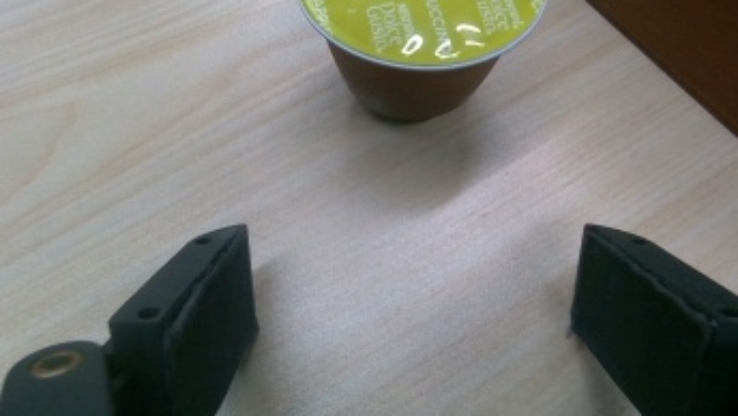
How far is point (x=694, y=215) from where the picture was taken? No need to be exact.
=> ~12 cm.
What is the distance between point (x=616, y=408) and point (x=477, y=33), measured point to point? No need to be exact.
=> ~9 cm.
Depth reading at point (x=477, y=33)? No need to be exact.
=> ~10 cm.
Find the depth of point (x=616, y=408). No need to be exact.
=> ~10 cm.
Point (x=138, y=3) nearer to the lens than point (x=376, y=20)? Write 1 for yes and 0 for no.
=> 0
How far is point (x=292, y=359) located from point (x=138, y=3)? No need to be exact.
=> ~12 cm.
How far off is point (x=376, y=20) from point (x=22, y=339)? No need to be exact.
=> ~11 cm.
Say the depth of point (x=292, y=359). No need to be exact.
=> ~10 cm.
